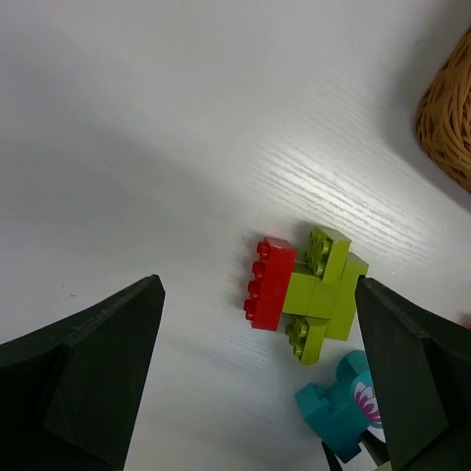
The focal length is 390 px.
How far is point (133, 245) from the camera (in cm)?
28.3
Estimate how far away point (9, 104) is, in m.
0.25
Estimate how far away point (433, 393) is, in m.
0.08
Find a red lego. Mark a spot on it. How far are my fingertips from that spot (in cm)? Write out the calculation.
Where the fingertips would meet: at (258, 283), depth ≈ 14.9 cm
Red lego: at (273, 267), depth ≈ 27.4 cm
Forward = object depth − fingertip depth = 27.4 − 14.9 = 12.5 cm
Right of the fingertips ≈ 0.5 cm
Down from the fingertips ≈ 0.4 cm
Distance = √(forward² + right² + down²) = √(12.5² + 0.5² + 0.4²) = 12.5 cm
